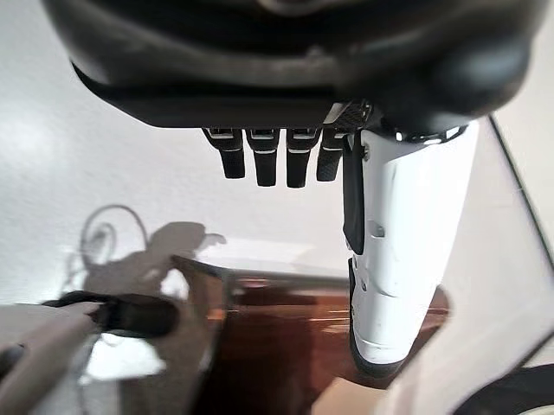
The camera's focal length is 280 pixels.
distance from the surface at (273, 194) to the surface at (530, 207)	54.9 inches
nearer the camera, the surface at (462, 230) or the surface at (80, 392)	the surface at (80, 392)
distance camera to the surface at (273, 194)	24.9 inches
